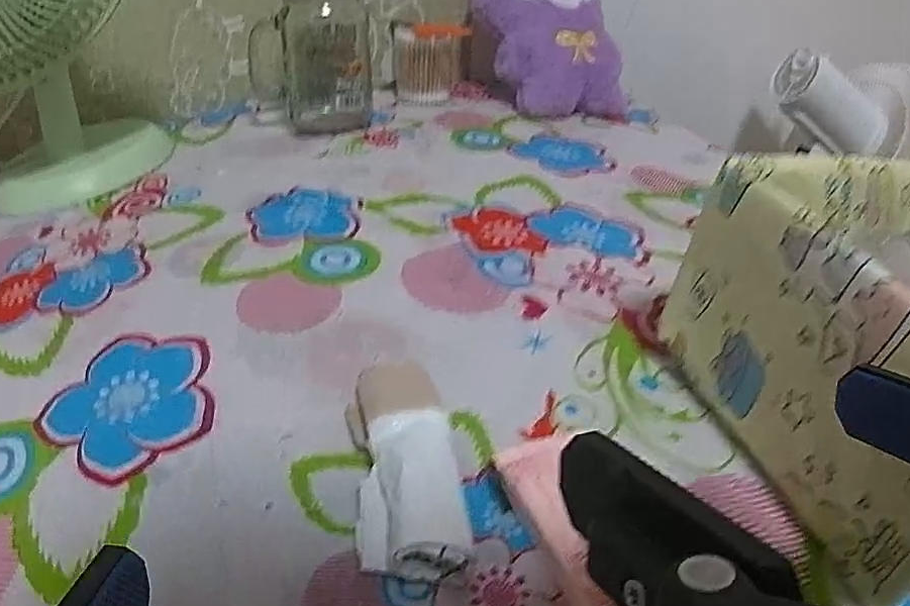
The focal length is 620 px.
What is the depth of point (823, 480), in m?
0.171
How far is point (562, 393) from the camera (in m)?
0.248
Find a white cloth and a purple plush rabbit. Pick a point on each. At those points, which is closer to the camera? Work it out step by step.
White cloth: at (415, 533), depth ≈ 17.7 cm
Purple plush rabbit: at (555, 51), depth ≈ 49.6 cm
Comparison: 17.7 < 49.6
Answer: white cloth
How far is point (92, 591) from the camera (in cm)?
9.4
